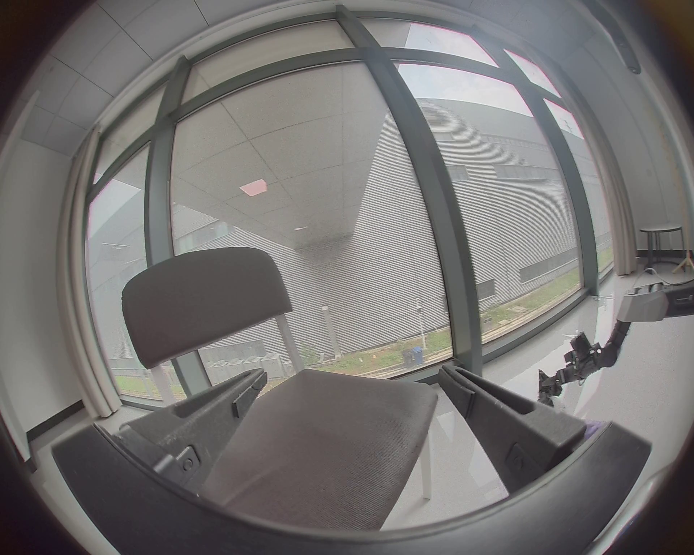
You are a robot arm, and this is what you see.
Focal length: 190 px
Q: Range to the surface at (352, 260)?
A: 93cm
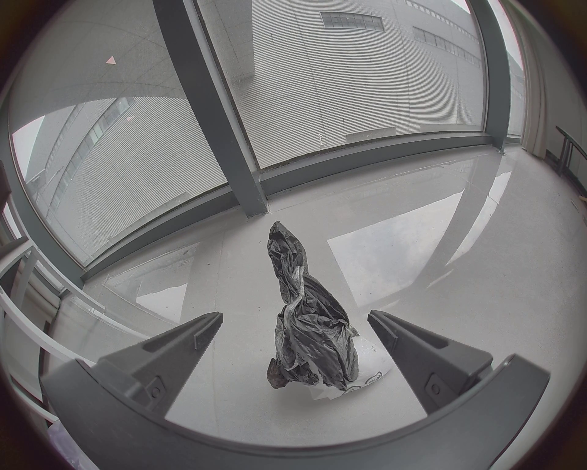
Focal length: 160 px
Q: Range to the surface at (414, 230)?
A: 27cm
